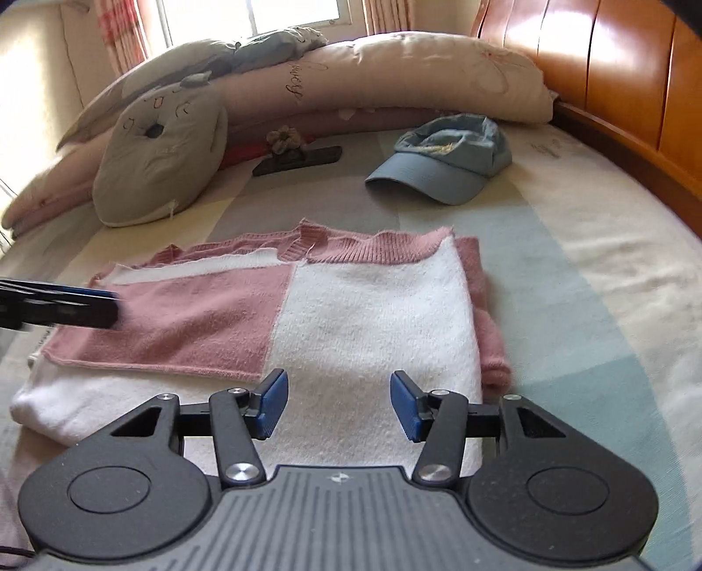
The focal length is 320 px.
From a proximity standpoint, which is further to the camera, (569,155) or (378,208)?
(569,155)

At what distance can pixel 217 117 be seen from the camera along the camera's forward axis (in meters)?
0.513

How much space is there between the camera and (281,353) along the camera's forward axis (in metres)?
0.212

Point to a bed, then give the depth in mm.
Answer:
(592,246), 271 mm

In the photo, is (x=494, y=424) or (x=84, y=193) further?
(x=84, y=193)

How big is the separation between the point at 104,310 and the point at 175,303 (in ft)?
0.450

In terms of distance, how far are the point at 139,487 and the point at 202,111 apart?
62.8cm

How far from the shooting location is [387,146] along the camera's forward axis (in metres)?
0.545

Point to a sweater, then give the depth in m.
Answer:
(351, 316), 0.229 m

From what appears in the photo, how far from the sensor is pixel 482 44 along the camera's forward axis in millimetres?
533

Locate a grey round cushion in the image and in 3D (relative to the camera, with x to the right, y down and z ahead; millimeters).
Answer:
(162,163), at (-306, -240, 467)

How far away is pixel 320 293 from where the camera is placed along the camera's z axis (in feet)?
0.823

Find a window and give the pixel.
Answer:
(294,12)

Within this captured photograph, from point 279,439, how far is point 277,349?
0.062 metres

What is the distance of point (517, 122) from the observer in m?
0.611

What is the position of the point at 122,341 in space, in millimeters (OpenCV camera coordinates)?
(-198, 36, 249)

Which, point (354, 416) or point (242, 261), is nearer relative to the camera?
point (354, 416)

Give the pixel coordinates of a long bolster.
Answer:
(395, 74)

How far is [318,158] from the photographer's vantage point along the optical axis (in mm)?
518

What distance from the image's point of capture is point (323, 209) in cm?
39.6

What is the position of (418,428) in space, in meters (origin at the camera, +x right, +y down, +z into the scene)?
(0.024, 0.039, 0.093)

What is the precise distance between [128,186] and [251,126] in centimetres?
28.5

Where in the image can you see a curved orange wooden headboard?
[623, 74]
